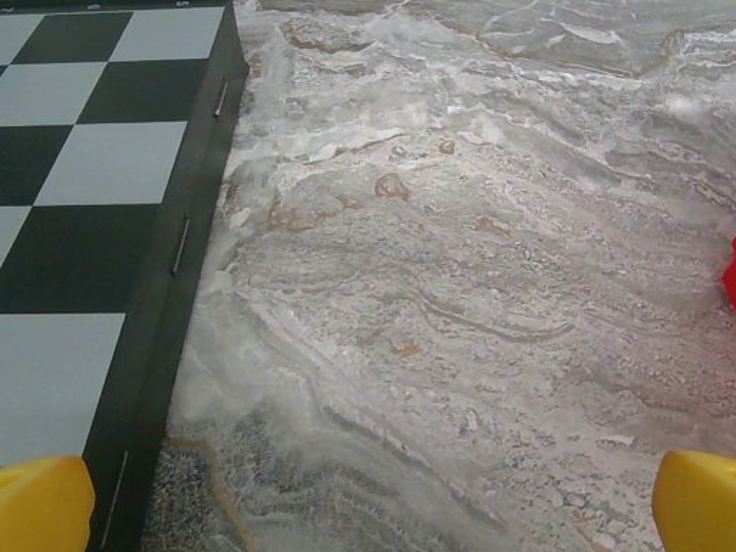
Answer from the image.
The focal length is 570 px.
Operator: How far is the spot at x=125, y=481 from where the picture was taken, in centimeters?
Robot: 13.7 centimeters
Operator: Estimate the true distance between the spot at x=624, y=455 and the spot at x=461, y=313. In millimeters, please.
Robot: 64 millimeters
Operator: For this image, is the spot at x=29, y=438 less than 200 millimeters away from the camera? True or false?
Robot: True
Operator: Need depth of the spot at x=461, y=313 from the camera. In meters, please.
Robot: 0.189 meters
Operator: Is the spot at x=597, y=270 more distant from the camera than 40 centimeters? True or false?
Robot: False
